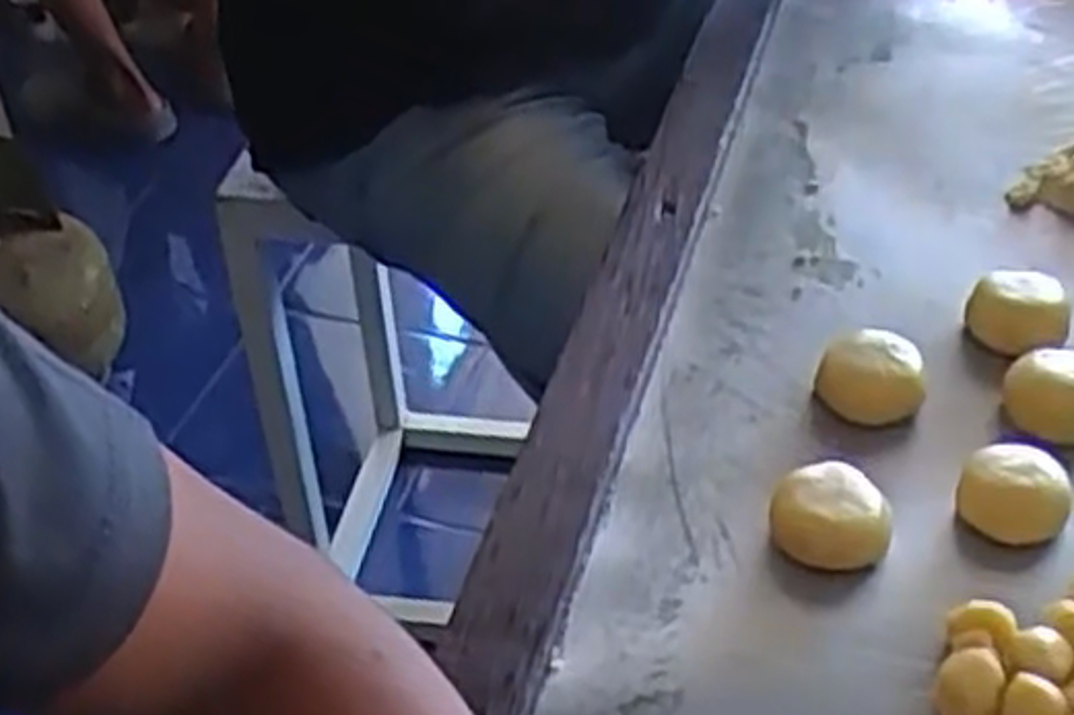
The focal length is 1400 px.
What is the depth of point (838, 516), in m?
0.48
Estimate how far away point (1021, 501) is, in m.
0.48
